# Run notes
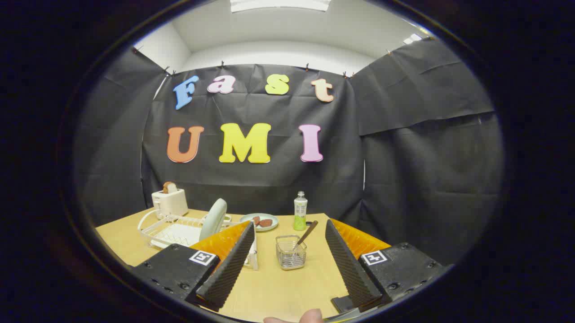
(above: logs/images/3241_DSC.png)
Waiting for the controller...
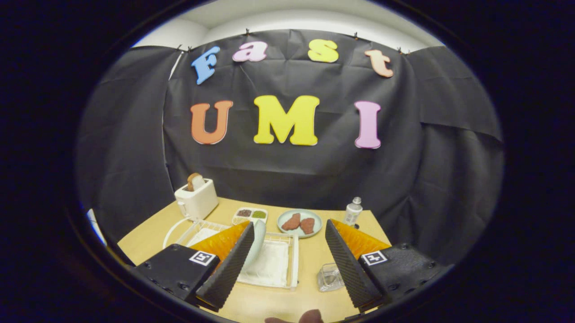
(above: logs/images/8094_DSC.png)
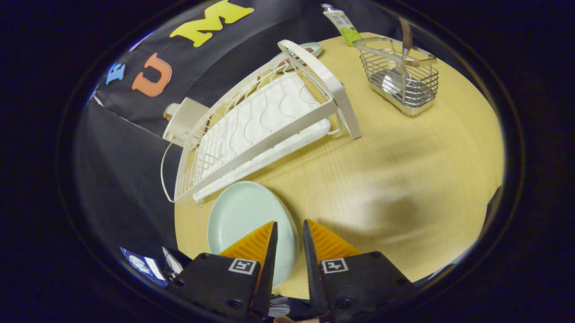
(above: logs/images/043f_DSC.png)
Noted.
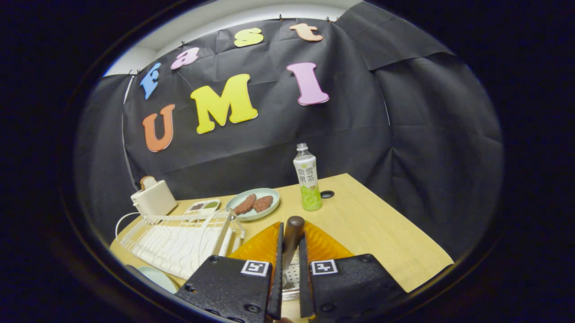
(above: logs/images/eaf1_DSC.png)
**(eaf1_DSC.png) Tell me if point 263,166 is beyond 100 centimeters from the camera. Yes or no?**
no

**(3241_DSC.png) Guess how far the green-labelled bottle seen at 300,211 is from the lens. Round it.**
around 61 centimeters

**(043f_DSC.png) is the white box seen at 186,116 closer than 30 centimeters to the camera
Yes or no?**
no

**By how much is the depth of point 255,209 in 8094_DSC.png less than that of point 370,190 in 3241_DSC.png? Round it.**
23 centimeters

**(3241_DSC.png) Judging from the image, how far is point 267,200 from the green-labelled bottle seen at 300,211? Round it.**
around 39 centimeters

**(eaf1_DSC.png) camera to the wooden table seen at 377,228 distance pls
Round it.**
around 25 centimeters

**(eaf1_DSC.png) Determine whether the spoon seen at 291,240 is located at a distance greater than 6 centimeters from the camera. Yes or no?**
yes

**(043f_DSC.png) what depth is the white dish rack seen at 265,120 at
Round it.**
around 27 centimeters

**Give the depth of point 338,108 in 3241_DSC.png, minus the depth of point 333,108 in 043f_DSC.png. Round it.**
94 centimeters

